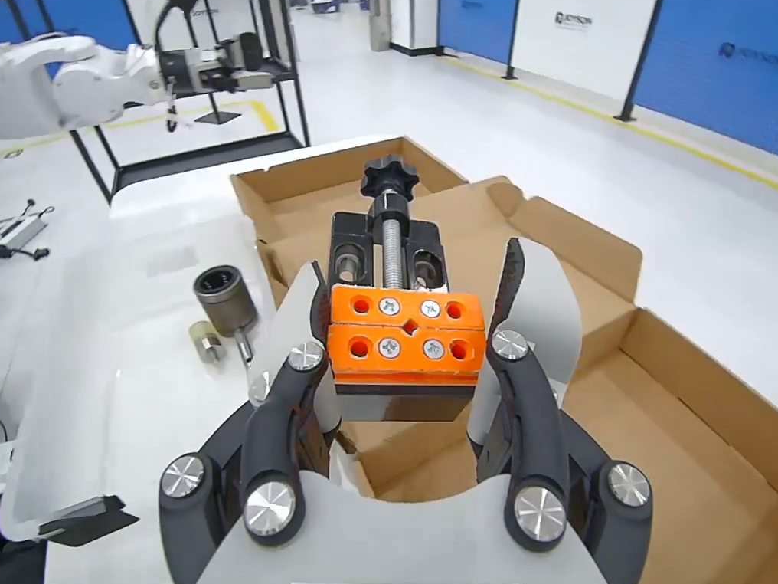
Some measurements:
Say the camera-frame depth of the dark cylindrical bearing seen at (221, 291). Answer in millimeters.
Close to 385 mm.

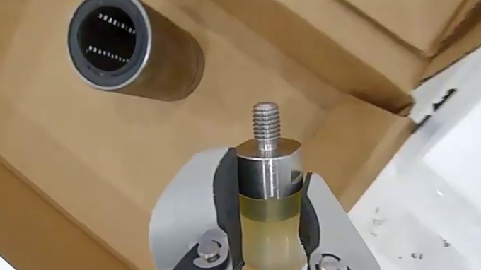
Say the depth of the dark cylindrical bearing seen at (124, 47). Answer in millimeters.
Close to 193 mm.

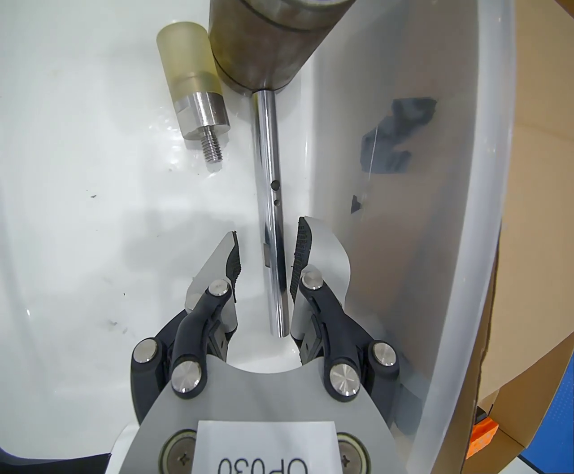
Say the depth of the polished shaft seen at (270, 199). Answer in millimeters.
Close to 126 mm.

